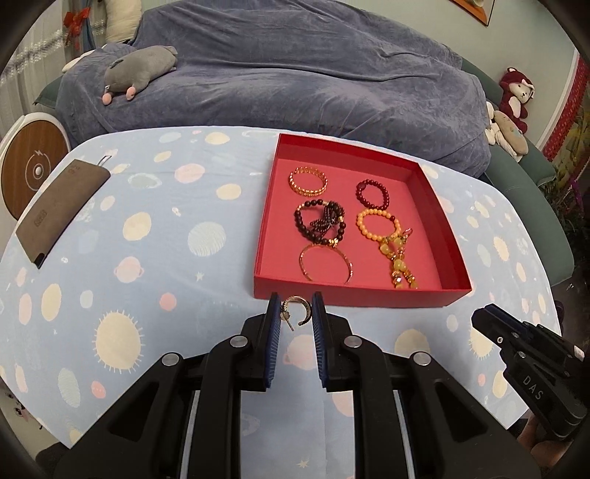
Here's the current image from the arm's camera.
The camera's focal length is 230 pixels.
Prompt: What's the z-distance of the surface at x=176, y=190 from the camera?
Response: 11.3 inches

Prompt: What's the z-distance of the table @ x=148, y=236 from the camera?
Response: 9.4 inches

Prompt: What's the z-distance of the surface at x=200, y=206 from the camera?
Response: 10.9 inches

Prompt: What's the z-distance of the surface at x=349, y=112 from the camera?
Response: 29.8 inches

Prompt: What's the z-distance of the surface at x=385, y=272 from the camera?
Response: 10.2 inches

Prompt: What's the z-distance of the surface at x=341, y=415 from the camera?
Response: 6.3 inches

